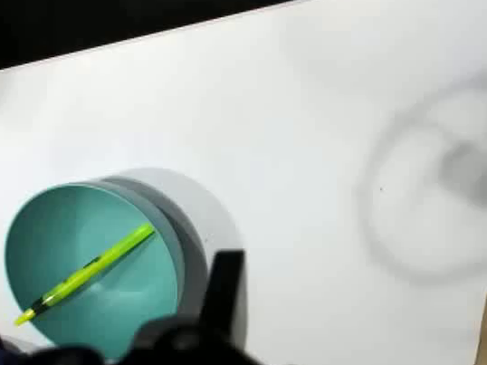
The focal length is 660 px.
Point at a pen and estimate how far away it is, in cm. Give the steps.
Pixel: (87, 274)
Opposite edges: (15, 324), (151, 226)
Span in the image = √((151 − 15)² + (324 − 226)²) = 168 px
Real span ≈ 15.6 cm
Depth = focal length × real span / span in the image = 660 × 15.6 / 168 = 61.3 cm
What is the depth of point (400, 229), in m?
0.596
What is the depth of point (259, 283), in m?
0.636
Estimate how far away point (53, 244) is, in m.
0.647
